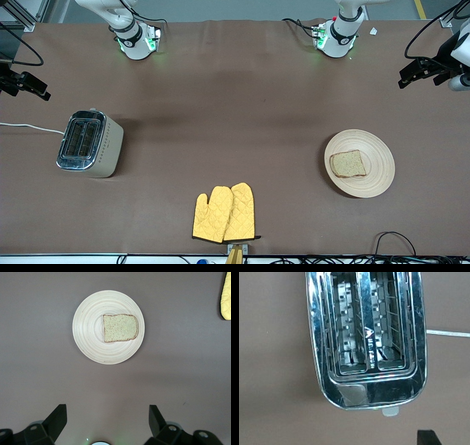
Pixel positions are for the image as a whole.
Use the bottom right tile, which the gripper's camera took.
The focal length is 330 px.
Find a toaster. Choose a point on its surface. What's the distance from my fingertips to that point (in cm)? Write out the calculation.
Where the fingertips would meet: at (320, 437), depth ≈ 16.4 cm
Toaster: at (365, 317), depth ≈ 44.2 cm
Forward = object depth - fingertip depth = 44.2 - 16.4 = 27.8 cm
Right of the fingertips ≈ 4.3 cm
Down from the fingertips ≈ -6.0 cm
Distance = √(forward² + right² + down²) = √(27.8² + 4.3² + (-6.0)²) = 28.8 cm
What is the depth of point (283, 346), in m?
0.62
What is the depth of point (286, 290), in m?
0.61
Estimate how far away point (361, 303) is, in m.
0.44
